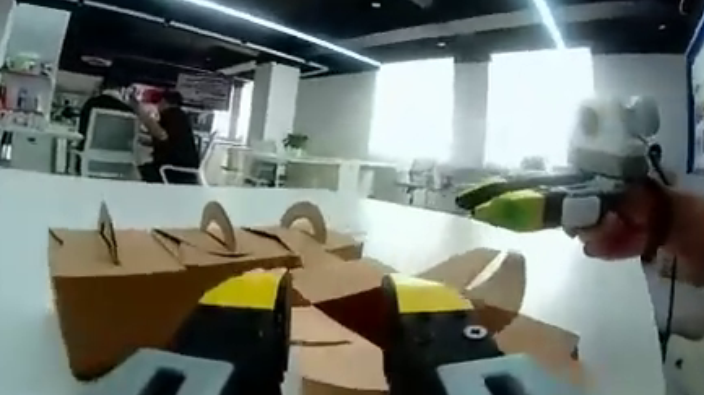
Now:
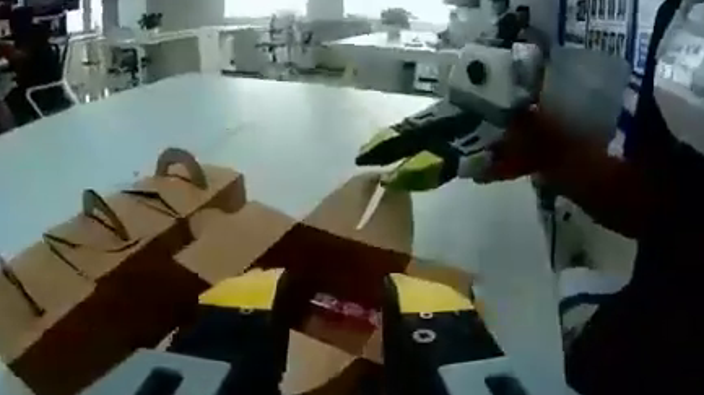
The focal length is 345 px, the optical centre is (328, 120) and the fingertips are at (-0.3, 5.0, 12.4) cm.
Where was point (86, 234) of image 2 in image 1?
[195, 239]
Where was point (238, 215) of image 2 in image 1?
[349, 262]
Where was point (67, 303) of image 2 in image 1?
[149, 268]
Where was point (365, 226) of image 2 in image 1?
[476, 287]
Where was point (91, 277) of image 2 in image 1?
[183, 262]
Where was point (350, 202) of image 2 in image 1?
[464, 267]
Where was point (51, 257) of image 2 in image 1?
[150, 241]
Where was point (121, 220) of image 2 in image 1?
[235, 237]
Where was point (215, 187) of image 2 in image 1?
[333, 245]
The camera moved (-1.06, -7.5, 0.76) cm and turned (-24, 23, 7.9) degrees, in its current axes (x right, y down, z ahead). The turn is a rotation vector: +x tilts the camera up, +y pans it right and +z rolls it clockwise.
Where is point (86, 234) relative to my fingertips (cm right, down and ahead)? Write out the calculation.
Same point in image 1: (195, 239)
Lens distortion: too large to triangulate
Depth by eye ≈ 21.7 cm
Right of the camera ≈ -19.6 cm
Down from the camera ≈ 9.3 cm
Offset = (right, down, depth) - fingertips = (-19.6, 9.3, 21.7) - (-0.3, 5.0, 12.4) = (-19.3, 4.3, 9.3) cm
Between the fingers? no
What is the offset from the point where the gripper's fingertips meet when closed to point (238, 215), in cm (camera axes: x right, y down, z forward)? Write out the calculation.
Same point in image 1: (349, 262)
Lens distortion: small
With the camera's turn undone = (349, 262) rotated by (24, -23, -7.9) degrees = (217, 117)
Shift in y = 117 - 215 = -98 px
Pixels from centre = 117 - 120 = -3 px
Depth = (focal length * move down - pixels from centre * move ahead) / shift = (345 * (-7.5) - (-3) * 0.76) / (-98) = (-2587.5 - (-2.28)) / (-98) = -2585.22 / (-98) = 26.4 cm
Right of the camera ≈ -7.3 cm
Down from the camera ≈ 7.7 cm
Offset = (right, down, depth) - fingertips = (-7.3, 7.7, 26.4) - (-0.3, 5.0, 12.4) = (-7.0, 2.7, 14.0) cm
Between the fingers? no
